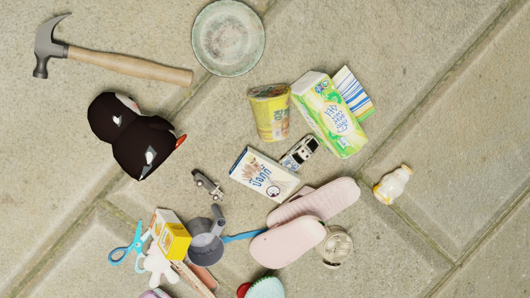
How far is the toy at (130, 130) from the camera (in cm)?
94.1
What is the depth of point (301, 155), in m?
1.084
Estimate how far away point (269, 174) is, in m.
1.077
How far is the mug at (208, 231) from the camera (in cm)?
106.4
